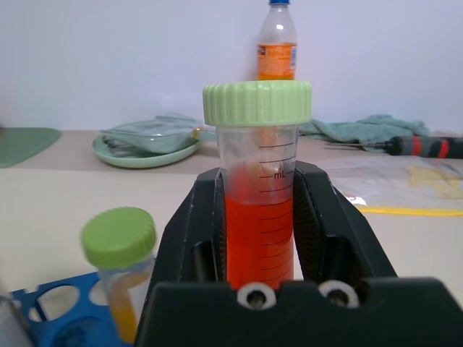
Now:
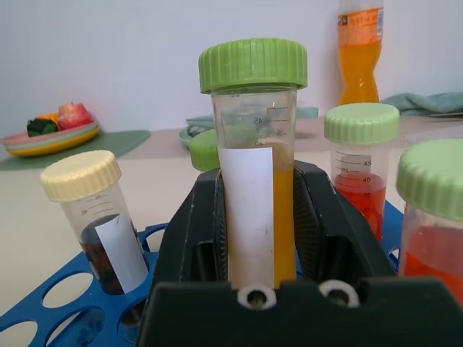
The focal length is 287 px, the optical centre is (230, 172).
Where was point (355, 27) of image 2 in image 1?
[272, 58]
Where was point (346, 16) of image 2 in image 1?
[264, 47]
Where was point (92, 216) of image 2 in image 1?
out of view
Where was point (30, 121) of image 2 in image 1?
out of view
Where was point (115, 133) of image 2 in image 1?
[16, 129]
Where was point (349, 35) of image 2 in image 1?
[266, 65]
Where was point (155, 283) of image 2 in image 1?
on the gripper
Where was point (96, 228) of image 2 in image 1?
out of view
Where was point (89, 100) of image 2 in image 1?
out of view
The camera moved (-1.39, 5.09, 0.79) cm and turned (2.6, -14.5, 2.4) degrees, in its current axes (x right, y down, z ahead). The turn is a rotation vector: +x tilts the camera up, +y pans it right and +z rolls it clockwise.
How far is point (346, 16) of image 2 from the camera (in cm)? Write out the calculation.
Same point in image 1: (264, 47)
Lens distortion: small
Corrected for the turn = (264, 47) rotated by (-2.6, 14.5, -2.4) degrees = (335, 52)
Shift in y = 52 - 16 = 36 px
Pixels from centre = 52 - 172 = -120 px
Depth = (focal length * move down - pixels from centre * move ahead) / shift = (287 * 5.09 - (-120) * 0.79) / 36 = (1460.83 - (-94.8)) / 36 = 1555.63 / 36 = 43.2 cm
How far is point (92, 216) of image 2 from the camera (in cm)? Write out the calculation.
Same point in image 1: out of view, so can't triangulate
Depth: about 13.3 cm
